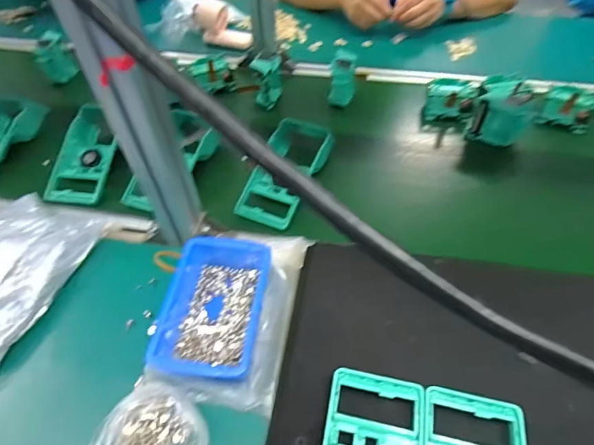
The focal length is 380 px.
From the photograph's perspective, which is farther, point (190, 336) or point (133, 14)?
point (190, 336)

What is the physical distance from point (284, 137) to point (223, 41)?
366 millimetres

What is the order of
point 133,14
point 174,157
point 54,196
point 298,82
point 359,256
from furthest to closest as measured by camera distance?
point 298,82 > point 54,196 > point 359,256 > point 174,157 > point 133,14

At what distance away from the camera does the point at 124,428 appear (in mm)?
366

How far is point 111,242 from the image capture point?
507mm

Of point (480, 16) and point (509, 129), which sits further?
point (480, 16)

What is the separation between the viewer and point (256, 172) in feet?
1.831

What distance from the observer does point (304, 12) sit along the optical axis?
3.050 ft

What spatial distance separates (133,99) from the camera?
1.066 feet

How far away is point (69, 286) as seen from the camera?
1.544 ft

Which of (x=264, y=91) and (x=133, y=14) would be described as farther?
(x=264, y=91)

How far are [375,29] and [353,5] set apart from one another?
2.85 inches

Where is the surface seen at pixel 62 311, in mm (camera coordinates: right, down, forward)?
(-286, 108, 466)

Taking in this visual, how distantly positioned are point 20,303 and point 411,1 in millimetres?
840

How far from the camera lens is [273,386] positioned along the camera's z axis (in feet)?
1.252

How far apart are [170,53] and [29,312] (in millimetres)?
615

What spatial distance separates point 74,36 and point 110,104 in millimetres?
57

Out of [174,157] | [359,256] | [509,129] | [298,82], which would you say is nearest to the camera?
[174,157]

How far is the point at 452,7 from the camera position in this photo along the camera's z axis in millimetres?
835

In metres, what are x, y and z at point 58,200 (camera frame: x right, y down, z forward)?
(-0.347, -0.033, 0.559)

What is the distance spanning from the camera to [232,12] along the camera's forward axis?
88.3 centimetres

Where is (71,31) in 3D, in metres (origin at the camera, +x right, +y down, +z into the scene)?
(-0.167, -0.142, 0.285)

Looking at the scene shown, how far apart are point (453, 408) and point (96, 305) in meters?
0.438
